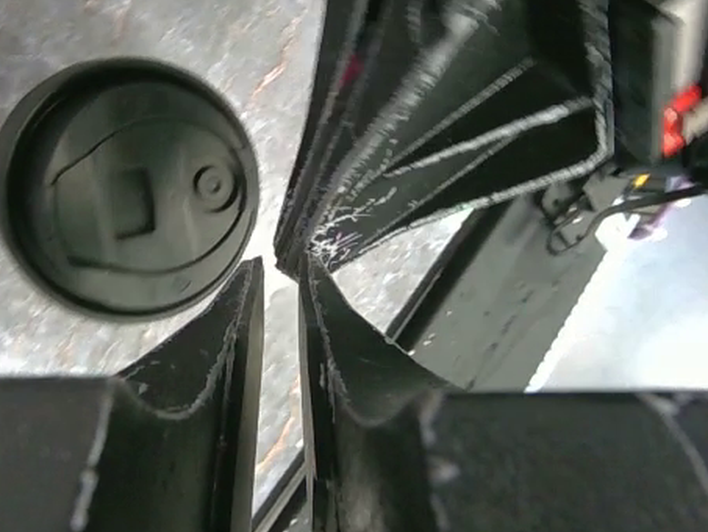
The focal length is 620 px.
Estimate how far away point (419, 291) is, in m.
0.40
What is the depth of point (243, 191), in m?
0.21
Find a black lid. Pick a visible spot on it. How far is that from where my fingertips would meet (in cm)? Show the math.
Where the fingertips would meet: pixel (278, 271), depth ≈ 14.9 cm
Black lid: pixel (125, 177), depth ≈ 18.6 cm
Ahead = object depth - fingertip depth = 18.6 - 14.9 = 3.7 cm
Right of the fingertips ≈ -4.7 cm
Down from the fingertips ≈ -2.4 cm
Straight-line distance = sqrt(ahead^2 + right^2 + down^2) = sqrt(3.7^2 + (-4.7)^2 + (-2.4)^2) = 6.4 cm
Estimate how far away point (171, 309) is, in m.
0.20
